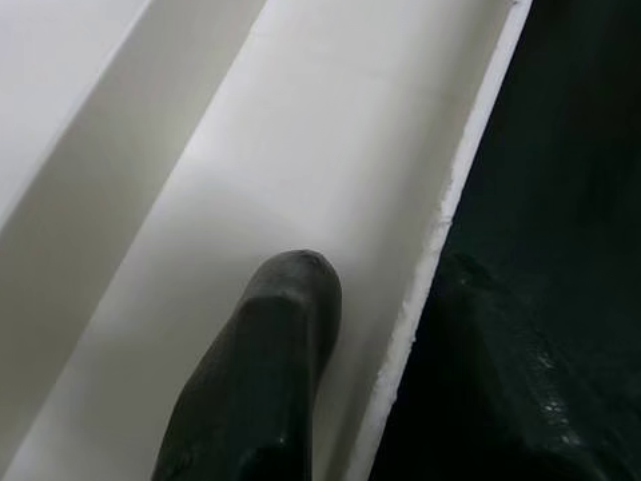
How far is the point at x=107, y=295 from where the picture was taken? Use inches.
=> 5.2 inches
Tell me the distance between the camera and the point at x=180, y=450. Use inches.
=> 2.4 inches
Is the gap between the camera and the point at x=609, y=131 smaller than 2 inches? Answer yes or no.
=> No
What's the 3D distance the point at x=180, y=450 to the point at x=609, y=131? Use inches.
=> 4.4 inches
